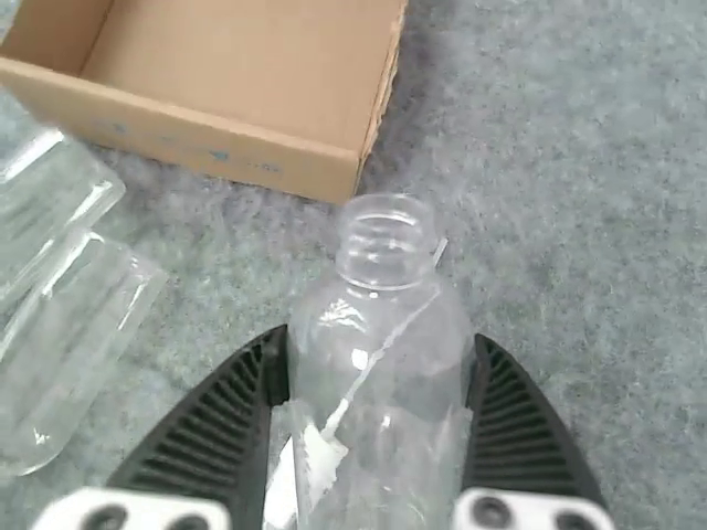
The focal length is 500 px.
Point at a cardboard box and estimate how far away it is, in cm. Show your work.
Location: (222, 137)
Edge pixels: (22, 101), (387, 101)
Span in the image = 387 − 22 = 365 px
Actual span ≈ 16.0 cm
Distance = focal length × actual span / span in the image = 500 × 16.0 / 365 = 21.9 cm
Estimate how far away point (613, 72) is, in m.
0.286
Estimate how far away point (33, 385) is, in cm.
22.4
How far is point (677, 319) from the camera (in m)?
0.248
